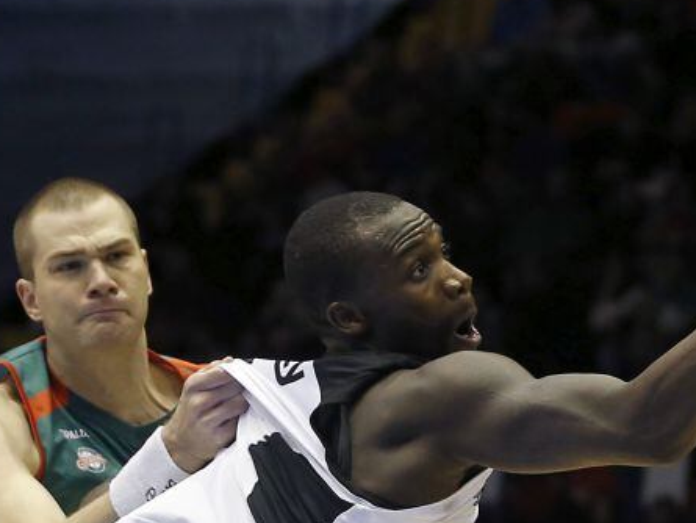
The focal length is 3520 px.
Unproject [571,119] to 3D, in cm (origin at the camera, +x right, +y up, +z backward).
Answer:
(169, 107, -2656)

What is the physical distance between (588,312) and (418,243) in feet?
56.8

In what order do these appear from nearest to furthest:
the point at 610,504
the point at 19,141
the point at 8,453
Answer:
the point at 8,453 < the point at 610,504 < the point at 19,141

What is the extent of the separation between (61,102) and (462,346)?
20.7 meters

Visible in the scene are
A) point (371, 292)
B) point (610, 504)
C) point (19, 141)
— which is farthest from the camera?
point (19, 141)

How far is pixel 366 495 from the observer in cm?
645

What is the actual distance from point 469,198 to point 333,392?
19.5 metres

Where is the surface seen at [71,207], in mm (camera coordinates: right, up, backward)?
(-714, 139, -9097)

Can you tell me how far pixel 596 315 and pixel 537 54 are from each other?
13.1 ft

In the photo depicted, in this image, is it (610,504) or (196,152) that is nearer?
(610,504)

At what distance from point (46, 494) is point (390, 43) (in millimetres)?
24282

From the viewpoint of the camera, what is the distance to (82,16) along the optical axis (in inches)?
1078

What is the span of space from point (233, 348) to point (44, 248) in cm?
1757

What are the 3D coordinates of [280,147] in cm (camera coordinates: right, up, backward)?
(-58, 97, -3024)

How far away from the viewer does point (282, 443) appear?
6.80m

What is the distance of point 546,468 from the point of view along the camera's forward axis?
6130 millimetres

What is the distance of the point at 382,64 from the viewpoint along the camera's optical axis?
3080 centimetres

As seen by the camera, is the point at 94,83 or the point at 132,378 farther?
the point at 94,83

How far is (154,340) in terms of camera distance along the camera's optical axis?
26196mm

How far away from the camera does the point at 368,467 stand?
647 cm

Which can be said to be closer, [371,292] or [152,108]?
[371,292]

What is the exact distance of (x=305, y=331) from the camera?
83.3ft

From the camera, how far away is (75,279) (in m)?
8.90
